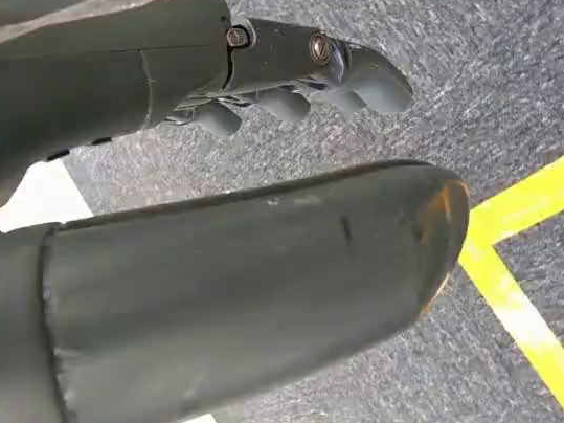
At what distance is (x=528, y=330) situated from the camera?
2.143 feet

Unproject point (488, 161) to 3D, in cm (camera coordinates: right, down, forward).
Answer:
(27.8, -6.7, 61.0)

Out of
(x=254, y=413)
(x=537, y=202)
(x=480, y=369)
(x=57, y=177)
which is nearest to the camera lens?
(x=537, y=202)

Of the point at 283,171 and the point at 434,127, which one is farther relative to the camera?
the point at 283,171

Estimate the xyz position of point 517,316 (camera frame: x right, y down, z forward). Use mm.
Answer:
(344, 154, 657)

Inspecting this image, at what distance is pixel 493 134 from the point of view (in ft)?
1.94

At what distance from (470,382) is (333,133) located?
477mm

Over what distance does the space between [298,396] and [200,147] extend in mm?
623

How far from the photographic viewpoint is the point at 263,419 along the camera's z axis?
46.48 inches

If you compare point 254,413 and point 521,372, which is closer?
point 521,372

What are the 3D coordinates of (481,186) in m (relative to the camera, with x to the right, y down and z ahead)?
(0.277, -0.034, 0.628)

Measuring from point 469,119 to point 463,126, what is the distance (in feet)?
0.04

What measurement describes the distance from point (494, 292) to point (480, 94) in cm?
29.0

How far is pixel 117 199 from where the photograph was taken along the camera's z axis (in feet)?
4.44

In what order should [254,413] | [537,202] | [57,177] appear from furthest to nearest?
[57,177], [254,413], [537,202]

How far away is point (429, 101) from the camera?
636mm

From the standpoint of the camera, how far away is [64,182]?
1538mm

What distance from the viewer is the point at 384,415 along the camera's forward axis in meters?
0.90

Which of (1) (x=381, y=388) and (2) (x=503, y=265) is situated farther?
(1) (x=381, y=388)

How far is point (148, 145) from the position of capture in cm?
118.7

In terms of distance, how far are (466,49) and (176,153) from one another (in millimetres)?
732

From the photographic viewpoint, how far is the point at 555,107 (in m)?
0.53
